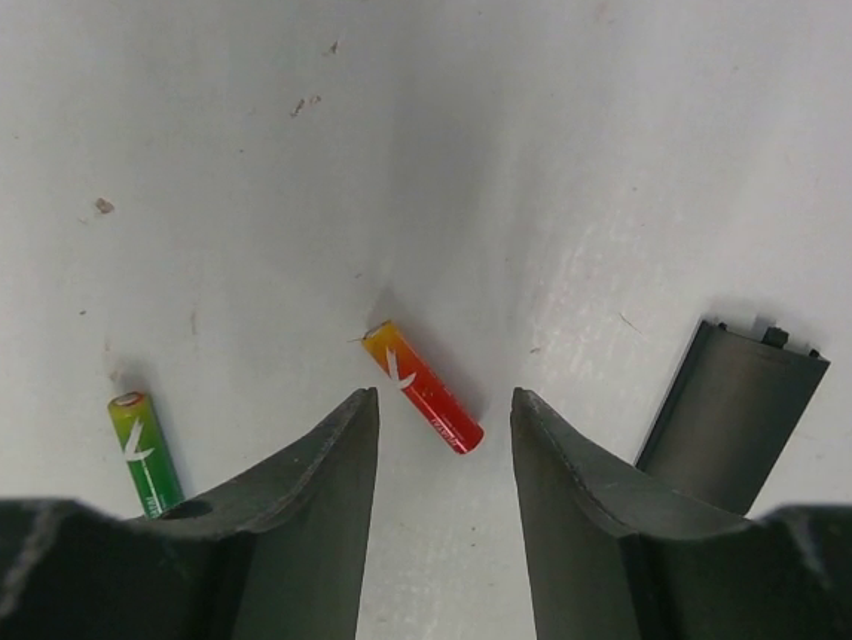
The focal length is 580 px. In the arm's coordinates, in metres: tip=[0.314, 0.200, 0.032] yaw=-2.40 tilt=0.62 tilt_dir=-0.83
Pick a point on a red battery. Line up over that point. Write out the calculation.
Red battery: at (421, 387)
Where the gripper would land: (443, 389)
Gap right in the image ≈ -0.006 m
Gap up in the image ≈ 0.001 m
Image right, in the arm's axes = (cos(yaw), sin(yaw)) = (cos(-2.40), sin(-2.40)) = (-0.737, -0.675)
Image up, in the arm's axes = (-sin(yaw), cos(yaw)) = (0.675, -0.737)
Move = gap right × image right + gap up × image up = -0.006 × (-0.737, -0.675) + 0.001 × (0.675, -0.737) = (0.005, 0.003) m
New position = tip + move = (0.314, 0.200) + (0.005, 0.003) = (0.319, 0.203) m
Distance to move = √(0.005² + 0.003²) = 0.006 m
Already lined up (within 0.02 m)? 0.006 < 0.02, so yes
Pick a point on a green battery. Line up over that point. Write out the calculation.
Green battery: at (144, 451)
Where the gripper would land: (443, 389)
Gap right in the image ≈ -0.084 m
Gap up in the image ≈ -0.018 m
Image right, in the arm's axes = (cos(yaw), sin(yaw)) = (cos(-2.40), sin(-2.40)) = (-0.737, -0.675)
Image up, in the arm's axes = (-sin(yaw), cos(yaw)) = (0.675, -0.737)
Move = gap right × image right + gap up × image up = -0.084 × (-0.737, -0.675) + (-0.018) × (0.675, -0.737) = (0.050, 0.070) m
New position = tip + move = (0.314, 0.200) + (0.050, 0.070) = (0.364, 0.270) m
Distance to move = √(0.050² + 0.070²) = 0.086 m
Already lined up (within 0.02 m)? 0.086 ≥ 0.02, so no
